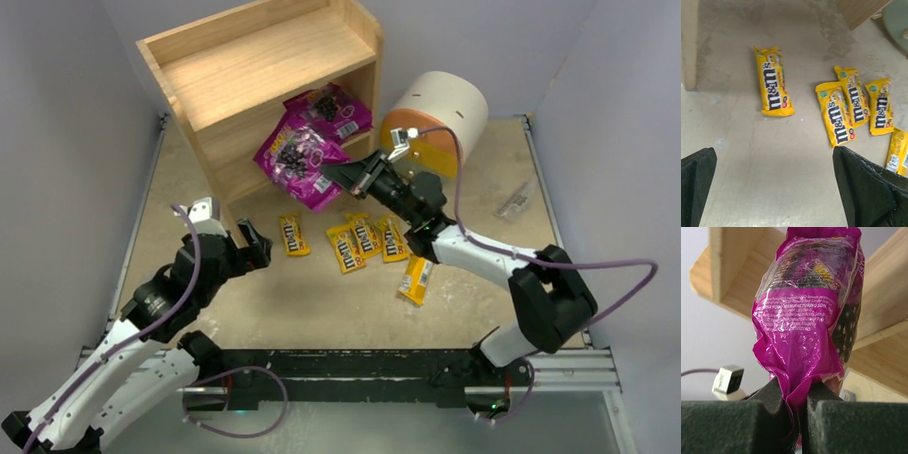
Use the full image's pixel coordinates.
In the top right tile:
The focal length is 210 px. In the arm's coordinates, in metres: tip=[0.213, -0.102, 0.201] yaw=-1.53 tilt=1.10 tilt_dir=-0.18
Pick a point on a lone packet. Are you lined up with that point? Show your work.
Lone packet: pixel (773, 81)
Going straight down, the gripper lands at: (730, 157)
Error right in the picture ≈ 0.057 m
Error up in the picture ≈ 0.125 m
Picture right, in the arm's axes = (cos(yaw), sin(yaw)) = (cos(-1.53), sin(-1.53)) = (0.041, -0.999)
Picture up, in the arm's axes = (-sin(yaw), cos(yaw)) = (0.999, 0.041)
Move = error right × picture right + error up × picture up = 0.057 × (0.041, -0.999) + 0.125 × (0.999, 0.041) = (0.127, -0.052) m
New position = tip + move = (0.213, -0.102) + (0.127, -0.052) = (0.340, -0.154) m
Length of the move = √(0.127² + (-0.052)²) = 0.137 m
Lined up (within 0.02 m)? 0.137 ≥ 0.02, so no
